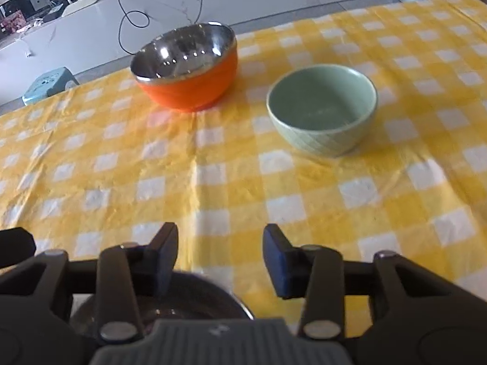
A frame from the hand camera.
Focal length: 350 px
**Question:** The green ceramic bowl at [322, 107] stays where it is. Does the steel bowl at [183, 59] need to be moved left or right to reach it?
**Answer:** Right

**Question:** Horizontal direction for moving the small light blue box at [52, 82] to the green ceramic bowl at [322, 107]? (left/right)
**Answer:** Right

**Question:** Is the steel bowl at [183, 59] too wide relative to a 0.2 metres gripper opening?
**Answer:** No

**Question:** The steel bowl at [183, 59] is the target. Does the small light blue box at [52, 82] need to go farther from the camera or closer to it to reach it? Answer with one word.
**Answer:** Closer

